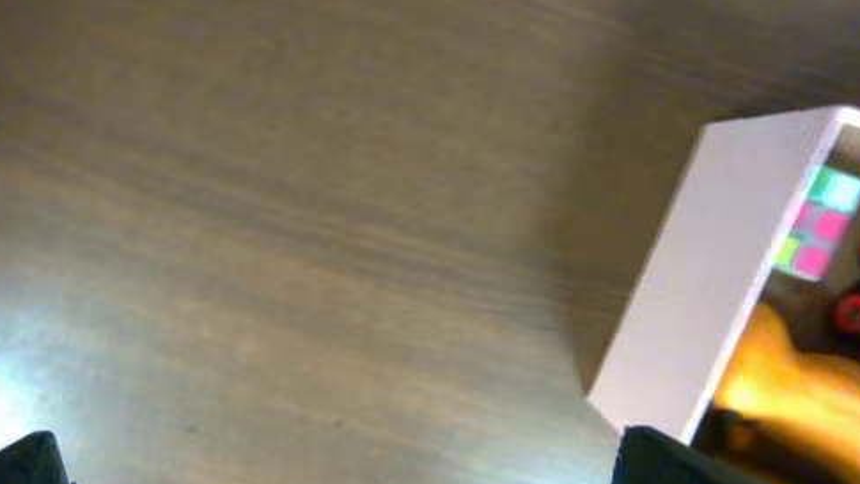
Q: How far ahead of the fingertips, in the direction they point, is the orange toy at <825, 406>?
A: About 16.7 cm.
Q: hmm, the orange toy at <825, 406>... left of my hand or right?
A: I'd say right.
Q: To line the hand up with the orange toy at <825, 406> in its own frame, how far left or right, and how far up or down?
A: It's 25.3 cm right and 13.3 cm down.
